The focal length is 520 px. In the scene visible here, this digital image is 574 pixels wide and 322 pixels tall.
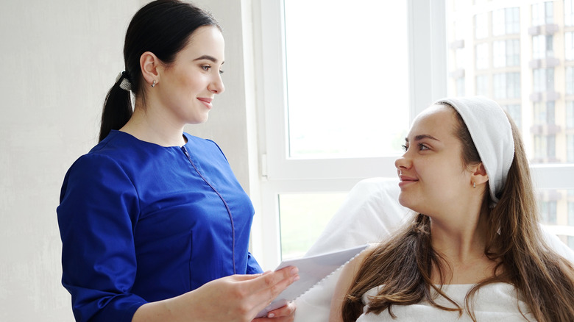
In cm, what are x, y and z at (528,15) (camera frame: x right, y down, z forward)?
(104, -63, 223)

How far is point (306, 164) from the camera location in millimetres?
2480

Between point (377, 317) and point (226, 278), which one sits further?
point (377, 317)

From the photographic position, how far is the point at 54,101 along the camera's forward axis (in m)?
1.86

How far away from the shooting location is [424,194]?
1.44 metres

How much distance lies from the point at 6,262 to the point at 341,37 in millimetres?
1680

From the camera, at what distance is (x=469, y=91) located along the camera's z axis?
92.0 inches

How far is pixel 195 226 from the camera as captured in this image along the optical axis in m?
1.28

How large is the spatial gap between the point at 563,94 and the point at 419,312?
1393mm

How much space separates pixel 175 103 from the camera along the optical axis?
4.41 feet

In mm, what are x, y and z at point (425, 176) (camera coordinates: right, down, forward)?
(384, 44, 1438)

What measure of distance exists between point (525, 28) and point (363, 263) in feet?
4.54

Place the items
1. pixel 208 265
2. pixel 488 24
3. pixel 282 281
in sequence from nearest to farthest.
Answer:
pixel 282 281 < pixel 208 265 < pixel 488 24

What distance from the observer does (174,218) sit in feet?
4.14

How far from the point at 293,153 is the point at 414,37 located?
777mm

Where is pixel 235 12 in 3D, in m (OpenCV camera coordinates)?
(-0.23, -0.66, 2.30)

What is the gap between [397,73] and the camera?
2426 mm

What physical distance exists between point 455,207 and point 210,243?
0.69 metres

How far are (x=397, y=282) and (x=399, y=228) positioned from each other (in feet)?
0.84

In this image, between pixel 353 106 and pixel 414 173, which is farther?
pixel 353 106

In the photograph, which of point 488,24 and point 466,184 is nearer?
point 466,184

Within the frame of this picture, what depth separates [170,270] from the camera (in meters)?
1.27

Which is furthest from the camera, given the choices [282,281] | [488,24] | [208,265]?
[488,24]
